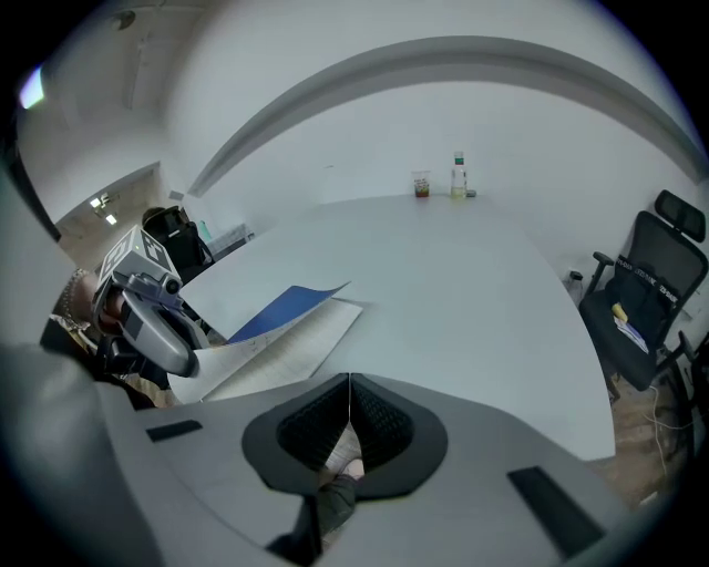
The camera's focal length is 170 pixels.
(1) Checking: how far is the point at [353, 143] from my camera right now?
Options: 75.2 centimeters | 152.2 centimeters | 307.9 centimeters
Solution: 75.2 centimeters
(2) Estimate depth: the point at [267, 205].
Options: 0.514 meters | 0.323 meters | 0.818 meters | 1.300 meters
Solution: 1.300 meters
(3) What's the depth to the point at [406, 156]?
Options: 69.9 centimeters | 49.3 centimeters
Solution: 69.9 centimeters
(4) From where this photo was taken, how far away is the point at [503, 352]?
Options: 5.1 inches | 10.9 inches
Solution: 5.1 inches
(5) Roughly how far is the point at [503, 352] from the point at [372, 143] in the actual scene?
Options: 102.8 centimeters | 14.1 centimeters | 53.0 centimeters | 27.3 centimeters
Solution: 102.8 centimeters
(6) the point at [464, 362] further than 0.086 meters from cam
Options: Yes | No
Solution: Yes
